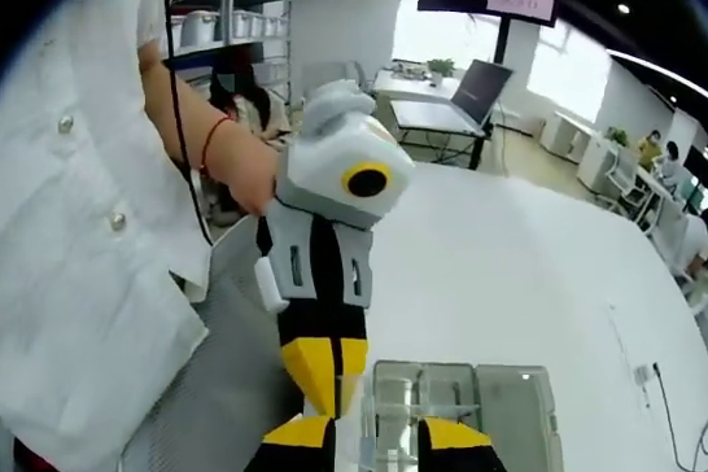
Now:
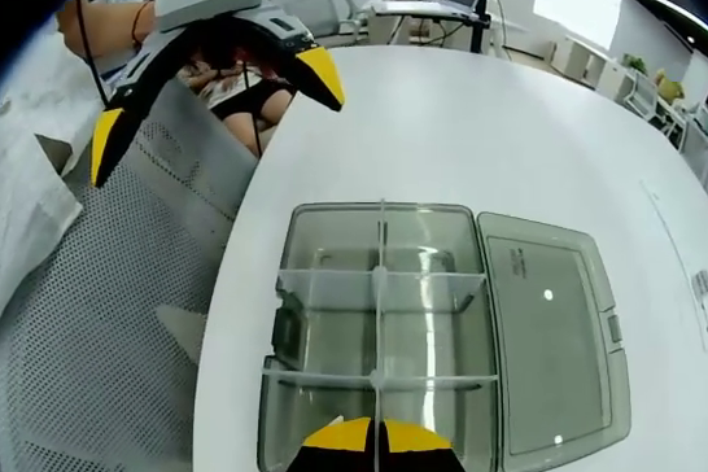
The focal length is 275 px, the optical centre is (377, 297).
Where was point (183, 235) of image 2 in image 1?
[274, 358]
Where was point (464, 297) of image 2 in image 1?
[465, 413]
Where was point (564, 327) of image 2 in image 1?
[521, 425]
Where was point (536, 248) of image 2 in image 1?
[508, 381]
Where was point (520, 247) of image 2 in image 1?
[498, 381]
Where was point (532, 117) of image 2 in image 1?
[518, 253]
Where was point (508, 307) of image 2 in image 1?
[489, 418]
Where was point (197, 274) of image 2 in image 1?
[285, 386]
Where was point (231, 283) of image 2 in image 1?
hidden
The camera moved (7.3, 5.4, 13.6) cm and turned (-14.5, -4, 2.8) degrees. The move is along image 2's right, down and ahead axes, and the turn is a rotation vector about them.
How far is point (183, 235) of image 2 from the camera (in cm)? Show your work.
Match in image 1: (274, 358)
Lens distortion: too large to triangulate
Depth ≈ 20.0 cm
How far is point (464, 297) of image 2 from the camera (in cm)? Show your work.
Match in image 1: (465, 413)
Lens distortion: too large to triangulate
Depth ≈ 16.3 cm
